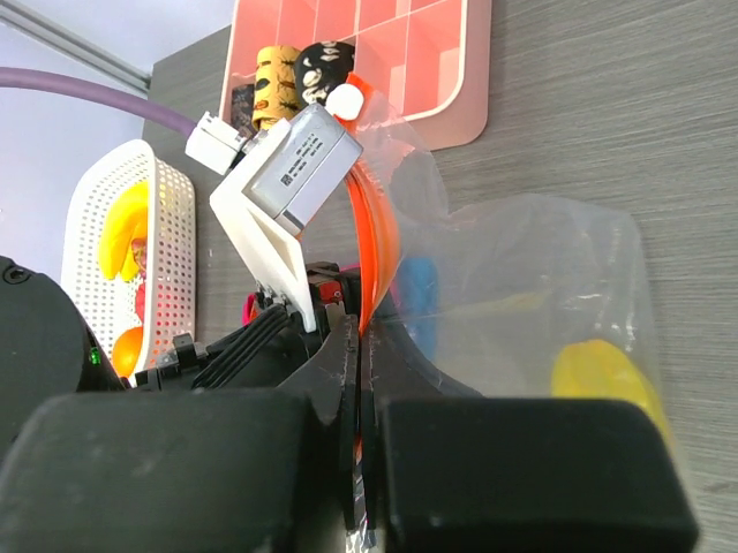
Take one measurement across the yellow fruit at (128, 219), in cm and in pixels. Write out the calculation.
True span ≈ 15.6 cm
Edges: (109, 279), (141, 182)
Span in pixels = √((141 − 109)² + (279 − 182)²) = 102 px
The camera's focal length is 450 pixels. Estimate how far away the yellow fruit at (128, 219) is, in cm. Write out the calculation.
Distance from the camera = focal length × true span / span in pixels = 450 × 15.6 / 102 = 68.8 cm
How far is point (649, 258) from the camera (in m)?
0.332
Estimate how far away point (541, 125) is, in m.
0.395
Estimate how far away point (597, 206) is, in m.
0.358
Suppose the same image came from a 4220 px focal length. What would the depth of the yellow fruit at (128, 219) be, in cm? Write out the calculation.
Distance from the camera = focal length × true span / span in pixels = 4220 × 15.6 / 102 = 645.4 cm
